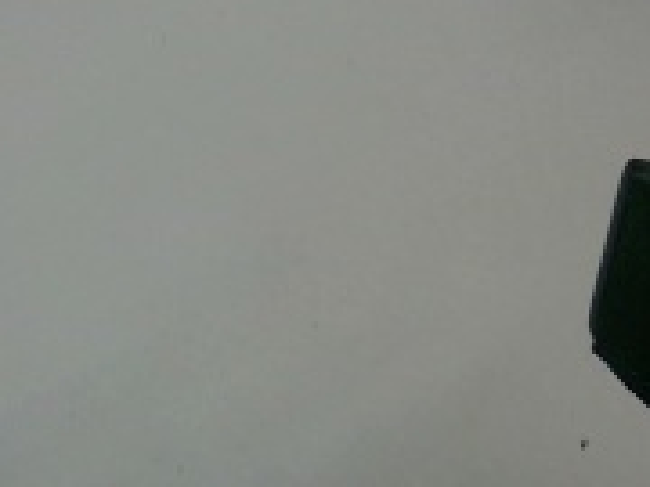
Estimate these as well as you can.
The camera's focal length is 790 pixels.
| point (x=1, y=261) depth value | 216 mm |
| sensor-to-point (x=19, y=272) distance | 213 mm |
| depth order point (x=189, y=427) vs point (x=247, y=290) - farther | Point (x=247, y=290) |
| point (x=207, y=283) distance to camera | 215 mm |
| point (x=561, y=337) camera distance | 210 mm |
